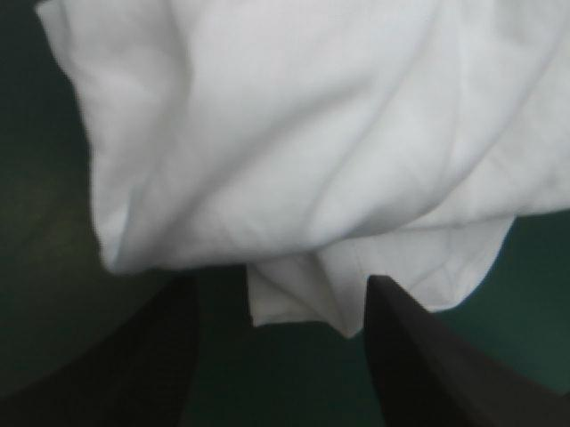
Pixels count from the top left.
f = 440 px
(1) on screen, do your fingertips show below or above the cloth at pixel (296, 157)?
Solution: Below.
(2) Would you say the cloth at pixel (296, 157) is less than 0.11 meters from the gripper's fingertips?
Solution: Yes.
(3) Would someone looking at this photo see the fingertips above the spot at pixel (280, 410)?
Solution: Yes.
